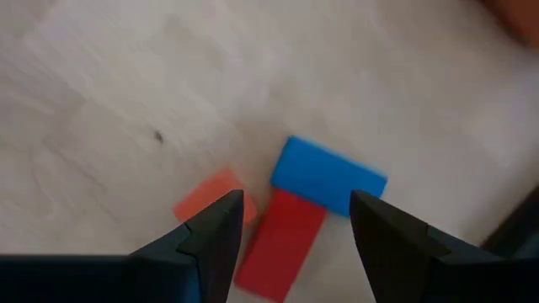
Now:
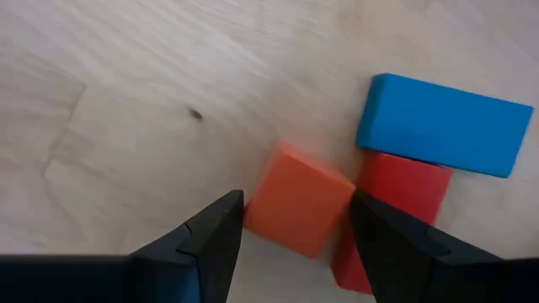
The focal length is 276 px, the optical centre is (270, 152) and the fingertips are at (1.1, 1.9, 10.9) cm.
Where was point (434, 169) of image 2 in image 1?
[314, 208]
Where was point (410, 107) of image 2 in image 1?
[305, 162]
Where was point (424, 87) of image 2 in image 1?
[316, 151]
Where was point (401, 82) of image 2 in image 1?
[301, 144]
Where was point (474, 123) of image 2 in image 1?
[345, 181]
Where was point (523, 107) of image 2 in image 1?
[378, 177]
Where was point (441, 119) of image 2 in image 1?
[324, 174]
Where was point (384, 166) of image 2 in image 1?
[282, 199]
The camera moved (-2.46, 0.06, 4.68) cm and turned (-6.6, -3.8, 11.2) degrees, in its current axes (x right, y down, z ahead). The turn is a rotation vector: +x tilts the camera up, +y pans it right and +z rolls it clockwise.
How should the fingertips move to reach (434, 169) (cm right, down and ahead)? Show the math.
In image 1: (314, 208)
Lens distortion: small
With the camera's turn undone = (314, 208) rotated by (6.6, 3.8, -11.2) degrees = (339, 165)
Parallax in x = 339 - 434 = -95 px
Pixels from centre = 339 - 270 = 69 px
Depth = (focal length × move right - pixels from centre × move ahead) / parallax = (276 × (-2.46) - 69 × 4.68) / (-95) = (-678.96 - 322.92) / (-95) = -1001.88 / (-95) = 10.5 cm
Right of the camera = (x - centre x) × depth / focal length = (434 - 270) × 10.5 / 276 = 6.2 cm
Down from the camera = (y - centre y) × depth / focal length = (169 - 152) × 10.5 / 276 = 0.6 cm
From the fingertips = (right, down, depth) - fingertips = (6.2, 0.6, 10.5) - (1.1, 1.9, 10.9) = (5.1, -1.3, -0.4) cm
Is that point where the fingertips would close? no
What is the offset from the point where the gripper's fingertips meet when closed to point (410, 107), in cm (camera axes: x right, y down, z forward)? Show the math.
In image 1: (305, 162)
Lens distortion: small
With the camera's turn undone = (305, 162) rotated by (6.6, 3.8, -11.2) degrees = (322, 121)
Parallax in x = 322 - 410 = -88 px
Pixels from centre = 322 - 270 = 52 px
Depth = (focal length × move right - pixels from centre × move ahead) / parallax = (276 × (-2.46) - 52 × 4.68) / (-88) = (-678.96 - 243.36) / (-88) = -922.32 / (-88) = 10.5 cm
Right of the camera = (x - centre x) × depth / focal length = (410 - 270) × 10.5 / 276 = 5.3 cm
Down from the camera = (y - centre y) × depth / focal length = (107 - 152) × 10.5 / 276 = -1.7 cm
From the fingertips = (right, down, depth) - fingertips = (5.3, -1.7, 10.5) - (1.1, 1.9, 10.9) = (4.2, -3.6, -0.4) cm
Is that point where the fingertips would close? no
